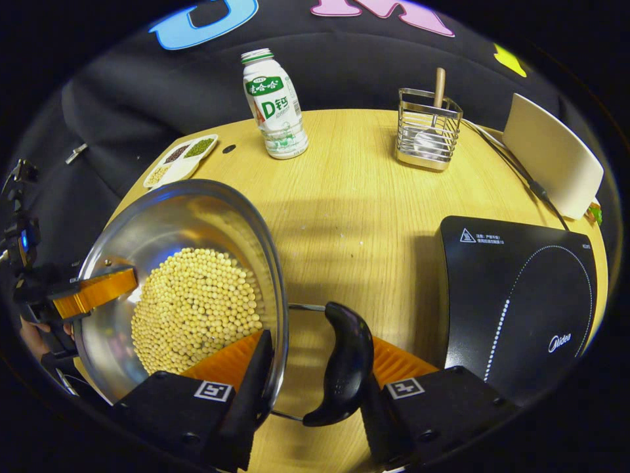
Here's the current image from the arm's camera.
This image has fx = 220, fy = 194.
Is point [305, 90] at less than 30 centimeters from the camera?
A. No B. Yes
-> A.
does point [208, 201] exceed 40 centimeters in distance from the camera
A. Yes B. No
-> B.
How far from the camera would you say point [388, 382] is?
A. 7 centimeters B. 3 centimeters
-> A.
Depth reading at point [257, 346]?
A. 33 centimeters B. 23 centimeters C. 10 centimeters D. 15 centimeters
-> C.
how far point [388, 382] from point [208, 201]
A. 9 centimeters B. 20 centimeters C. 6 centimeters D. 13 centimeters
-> B.
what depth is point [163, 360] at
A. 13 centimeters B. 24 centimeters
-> A.
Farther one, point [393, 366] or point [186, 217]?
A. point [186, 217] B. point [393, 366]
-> A.
